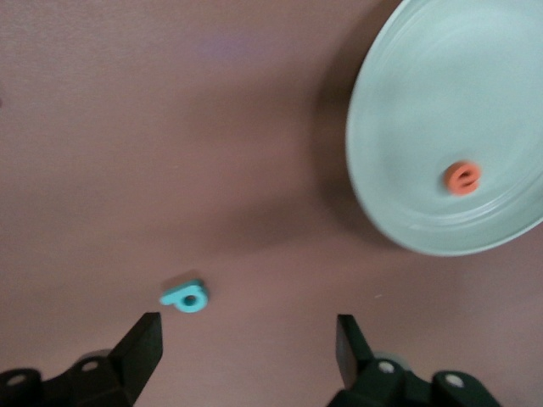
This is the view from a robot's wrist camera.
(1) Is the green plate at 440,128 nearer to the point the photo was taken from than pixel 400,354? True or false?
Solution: true
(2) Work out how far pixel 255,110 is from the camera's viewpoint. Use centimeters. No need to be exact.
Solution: 21 cm
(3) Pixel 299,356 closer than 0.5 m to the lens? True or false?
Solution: true
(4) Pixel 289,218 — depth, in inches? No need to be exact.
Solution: 10 in
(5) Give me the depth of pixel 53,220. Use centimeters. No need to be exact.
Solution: 22 cm
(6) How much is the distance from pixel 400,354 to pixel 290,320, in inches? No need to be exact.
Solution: 5 in
